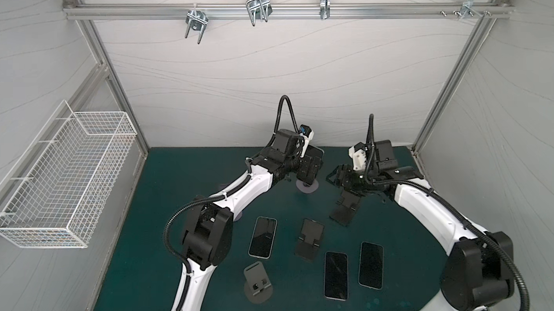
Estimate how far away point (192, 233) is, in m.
0.588
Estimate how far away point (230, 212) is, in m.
0.571
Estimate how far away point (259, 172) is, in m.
0.695
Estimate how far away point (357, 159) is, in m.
0.833
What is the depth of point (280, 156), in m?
0.773
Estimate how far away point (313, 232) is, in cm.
88.7
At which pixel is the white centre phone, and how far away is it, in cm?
(255, 248), 93.4 cm
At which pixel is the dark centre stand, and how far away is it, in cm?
(309, 241), 91.5 cm
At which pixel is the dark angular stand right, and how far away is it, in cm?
(343, 213), 102.0 cm
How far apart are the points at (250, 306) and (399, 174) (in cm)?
55.1
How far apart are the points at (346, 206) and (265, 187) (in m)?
0.419
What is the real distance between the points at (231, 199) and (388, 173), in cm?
35.4
